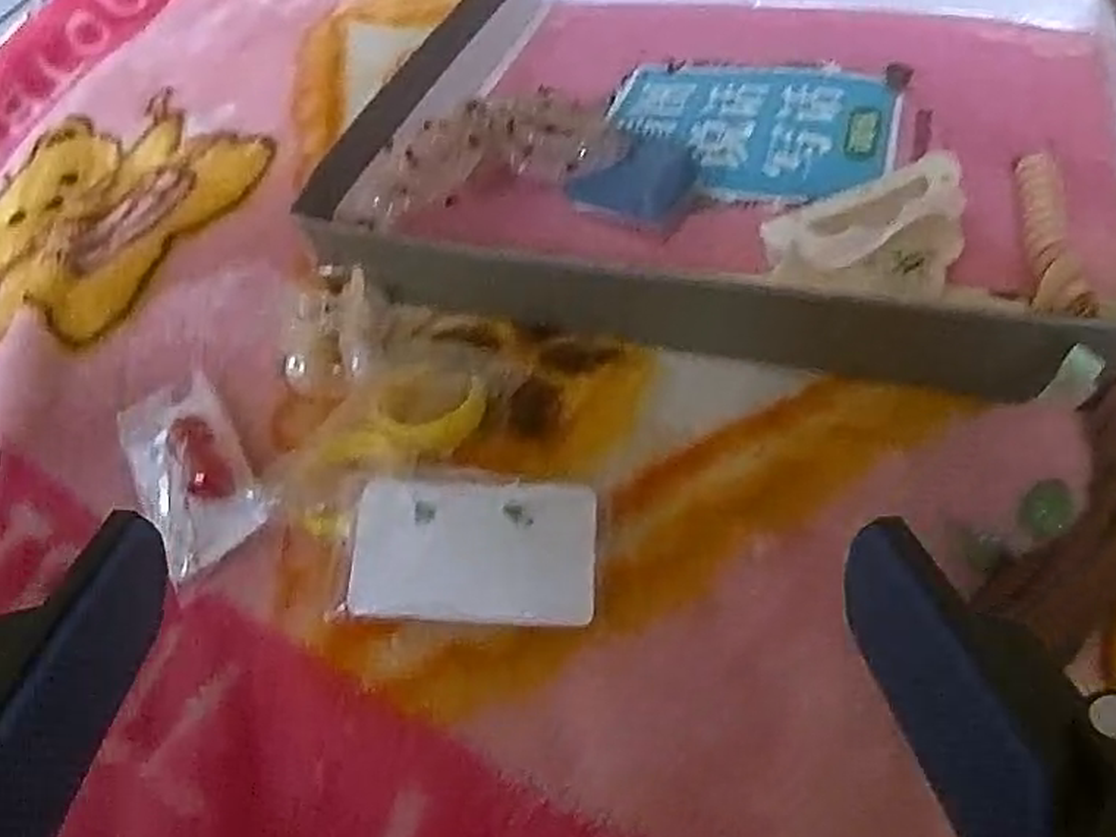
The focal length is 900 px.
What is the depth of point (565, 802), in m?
0.19
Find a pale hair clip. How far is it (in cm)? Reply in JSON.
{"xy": [874, 230], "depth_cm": 26.3}
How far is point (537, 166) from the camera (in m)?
0.32
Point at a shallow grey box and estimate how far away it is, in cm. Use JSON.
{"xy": [706, 333], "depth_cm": 27.3}
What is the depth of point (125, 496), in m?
0.29
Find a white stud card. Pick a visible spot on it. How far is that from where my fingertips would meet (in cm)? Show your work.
Where the fingertips would meet: pixel (514, 532), depth ~ 12.9 cm
White stud card: pixel (471, 553), depth ~ 22.9 cm
Forward = object depth - fingertip depth = 22.9 - 12.9 = 10.0 cm
Right of the fingertips ~ -1.0 cm
Down from the fingertips ~ 3.4 cm
Distance = sqrt(forward**2 + right**2 + down**2) = sqrt(10.0**2 + (-1.0)**2 + 3.4**2) = 10.6 cm
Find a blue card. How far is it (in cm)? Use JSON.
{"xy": [757, 142], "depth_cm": 34.5}
